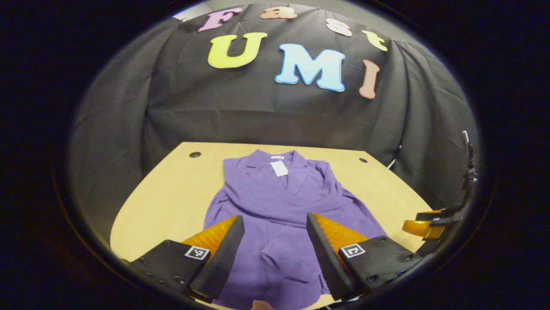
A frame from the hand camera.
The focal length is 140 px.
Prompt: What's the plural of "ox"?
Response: Oxen

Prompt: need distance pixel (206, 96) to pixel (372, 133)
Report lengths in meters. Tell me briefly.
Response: It comes to 1.124m.

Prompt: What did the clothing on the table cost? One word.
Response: Unknown

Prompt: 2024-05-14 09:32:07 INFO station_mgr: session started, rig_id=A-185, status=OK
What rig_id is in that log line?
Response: A-185

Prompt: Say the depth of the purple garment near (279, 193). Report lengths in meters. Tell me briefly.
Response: Looks like 0.373m.

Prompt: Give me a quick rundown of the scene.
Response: A purple garment with a white tag is laid out on a light wooden table, with two black and orange gripper fingers reaching in from the bottom. Behind the table hangs a black cloth with colorful letters reading "Fast UMI". The fisheye view is dark around the edges.

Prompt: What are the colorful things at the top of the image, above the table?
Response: They're cutout letters on the black backdrop.

